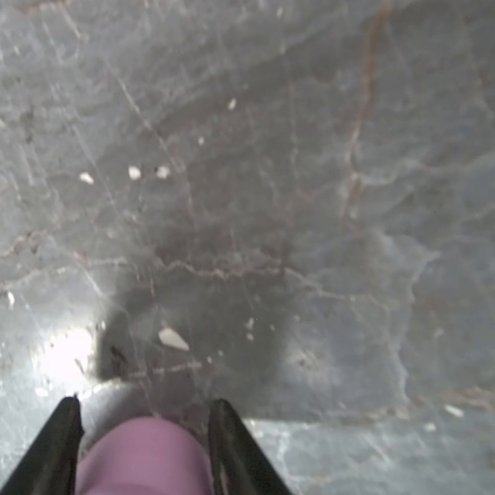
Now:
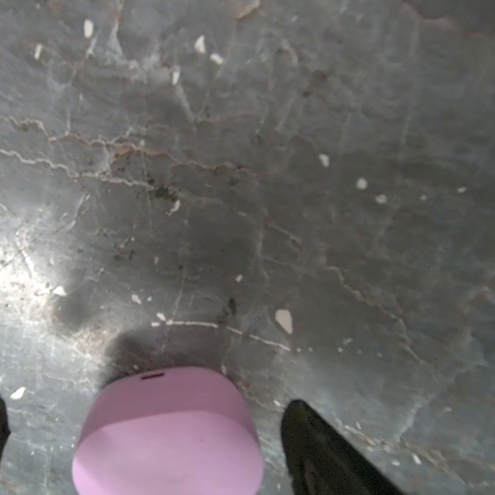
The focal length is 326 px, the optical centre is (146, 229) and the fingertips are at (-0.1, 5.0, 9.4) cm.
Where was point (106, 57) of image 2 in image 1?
out of view
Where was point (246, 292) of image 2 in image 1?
[119, 334]
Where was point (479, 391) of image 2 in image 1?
[461, 289]
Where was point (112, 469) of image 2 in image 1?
out of view
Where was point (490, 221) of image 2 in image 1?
[293, 108]
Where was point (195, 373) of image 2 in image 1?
[124, 431]
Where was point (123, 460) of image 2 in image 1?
out of view
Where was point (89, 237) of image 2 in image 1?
out of view
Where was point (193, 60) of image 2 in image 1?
out of view
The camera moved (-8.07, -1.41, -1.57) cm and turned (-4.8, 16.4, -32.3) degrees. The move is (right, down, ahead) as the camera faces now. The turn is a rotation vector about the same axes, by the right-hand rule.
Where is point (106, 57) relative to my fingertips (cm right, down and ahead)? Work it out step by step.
Match in image 1: out of view, so can't triangulate
Estimated depth ≈ 9.3 cm
Right of the camera ≈ -1.1 cm
Down from the camera ≈ -4.6 cm
From the fingertips = (right, down, depth) - fingertips = (-1.1, -4.6, 9.3) - (-0.1, 5.0, 9.4) = (-1.0, -9.6, -0.1) cm
Would the fingertips close on that exact spot? no
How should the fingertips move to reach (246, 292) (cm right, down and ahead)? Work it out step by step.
Match in image 1: (119, 334)
Lens distortion: small
With the camera's turn undone = (119, 334) rotated by (4.8, -16.4, 32.3) degrees = (-23, 254)
Disparity in x = -23 - 246 = -269 px
Pixels from centre = -23 - 146 = -169 px
Depth = (focal length · move right - pixels from centre · move ahead) / disparity = (326 · (-8.07) - (-169) · (-1.57)) / (-269) = (-2630.82 - 265.33) / (-269) = -2896.15 / (-269) = 10.8 cm
Right of the camera = (x - centre x) · depth / focal length = (246 - 146) · 10.8 / 326 = 3.3 cm
Down from the camera = (y - centre y) · depth / focal length = (292 - 229) · 10.8 / 326 = 2.1 cm
From the fingertips = (right, down, depth) - fingertips = (3.3, 2.1, 10.8) - (-0.1, 5.0, 9.4) = (3.4, -2.9, 1.4) cm
Would the fingertips close on that exact spot? no
